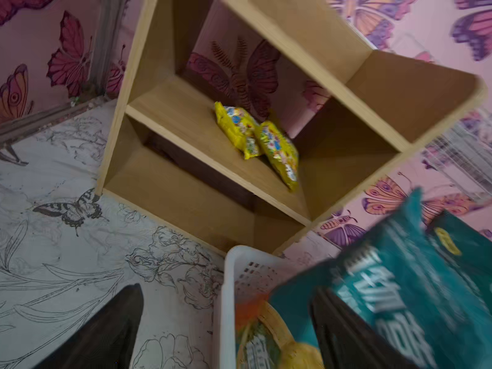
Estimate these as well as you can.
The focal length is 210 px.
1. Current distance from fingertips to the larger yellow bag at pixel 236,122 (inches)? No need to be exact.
11
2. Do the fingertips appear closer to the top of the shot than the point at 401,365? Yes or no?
yes
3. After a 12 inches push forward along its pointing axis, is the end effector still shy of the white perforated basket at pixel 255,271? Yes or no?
no
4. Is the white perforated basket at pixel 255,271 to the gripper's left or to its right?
right
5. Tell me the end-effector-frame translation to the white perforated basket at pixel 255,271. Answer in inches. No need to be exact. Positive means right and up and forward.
(2, -7, 7)
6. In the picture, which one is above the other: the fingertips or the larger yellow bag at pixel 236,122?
the larger yellow bag at pixel 236,122
